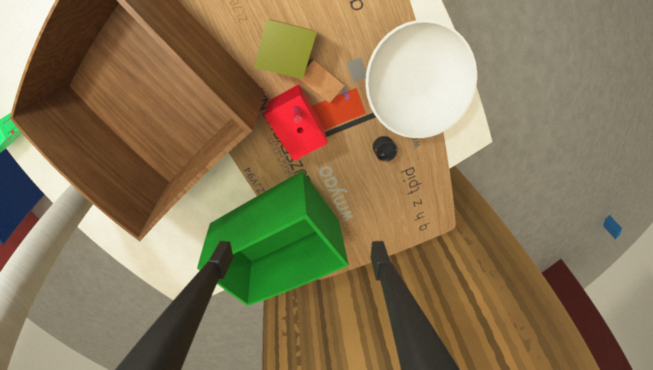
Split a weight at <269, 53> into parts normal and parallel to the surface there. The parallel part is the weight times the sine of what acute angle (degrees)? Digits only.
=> 0
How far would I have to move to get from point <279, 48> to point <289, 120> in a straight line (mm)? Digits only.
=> 80
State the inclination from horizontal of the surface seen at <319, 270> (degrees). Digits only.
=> 90
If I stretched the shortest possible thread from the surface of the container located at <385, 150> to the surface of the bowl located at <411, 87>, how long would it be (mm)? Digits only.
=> 26
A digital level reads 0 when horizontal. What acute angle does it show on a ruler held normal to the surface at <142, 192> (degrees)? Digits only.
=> 0
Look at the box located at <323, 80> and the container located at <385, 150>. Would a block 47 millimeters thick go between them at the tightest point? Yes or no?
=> Yes.
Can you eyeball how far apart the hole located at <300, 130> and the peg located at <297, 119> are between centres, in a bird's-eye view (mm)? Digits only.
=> 26
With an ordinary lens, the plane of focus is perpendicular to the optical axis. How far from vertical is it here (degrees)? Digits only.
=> 56
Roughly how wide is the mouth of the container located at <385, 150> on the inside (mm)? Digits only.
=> 29
